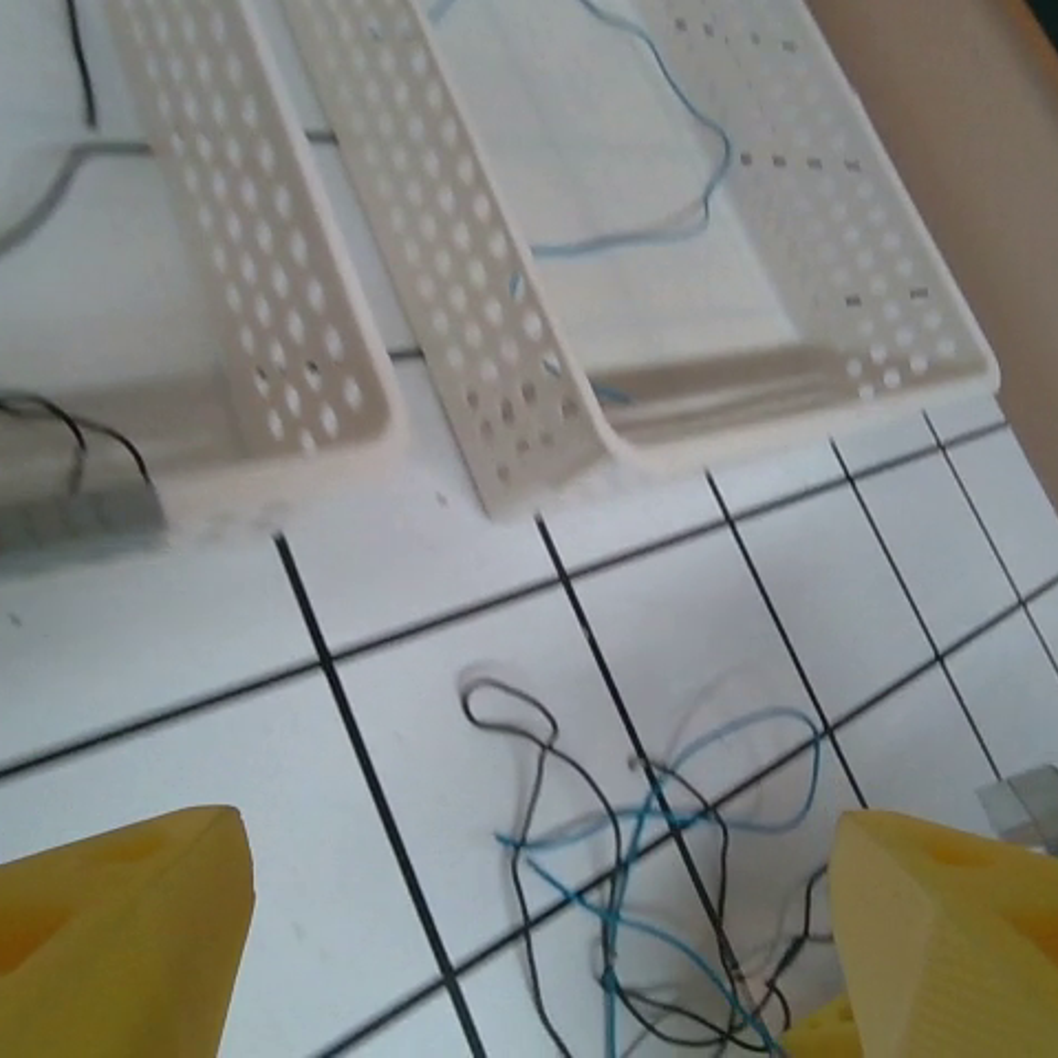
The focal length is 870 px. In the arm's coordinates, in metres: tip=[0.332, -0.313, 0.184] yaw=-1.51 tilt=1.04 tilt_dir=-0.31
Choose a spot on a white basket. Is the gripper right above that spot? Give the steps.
White basket: pixel (880, 336)
Where the gripper would land: (182, 923)
Gap right in the picture ≈ 0.279 m
Gap up in the picture ≈ 0.278 m
Picture right, in the arm's axes = (cos(yaw), sin(yaw)) = (cos(-1.51), sin(-1.51)) = (0.061, -0.998)
Picture up, in the arm's axes = (-sin(yaw), cos(yaw)) = (0.998, 0.061)
Move = gap right × picture right + gap up × picture up = 0.279 × (0.061, -0.998) + 0.278 × (0.998, 0.061) = (0.294, -0.261) m
Target = tip + move = (0.332, -0.313) + (0.294, -0.261) = (0.626, -0.574) m
Distance to move = √(0.294² + (-0.261)²) = 0.393 m
Lined up (within 0.02 m)? 0.393 ≥ 0.02, so no
